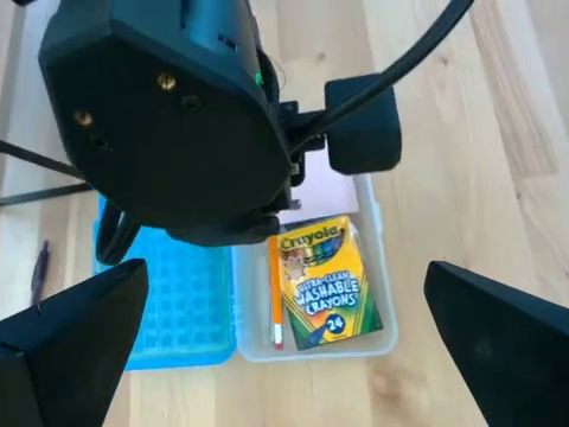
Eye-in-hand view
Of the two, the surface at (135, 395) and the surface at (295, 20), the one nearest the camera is the surface at (135, 395).
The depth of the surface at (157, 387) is 36.7 centimeters.
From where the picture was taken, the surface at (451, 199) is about 35.1 centimeters away.
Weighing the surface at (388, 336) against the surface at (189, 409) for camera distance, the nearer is the surface at (388, 336).
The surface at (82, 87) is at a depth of 8.2 centimeters.
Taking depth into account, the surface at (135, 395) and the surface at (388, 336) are 25.3 centimeters apart.
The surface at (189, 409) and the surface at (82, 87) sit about 35.0 centimeters from each other.
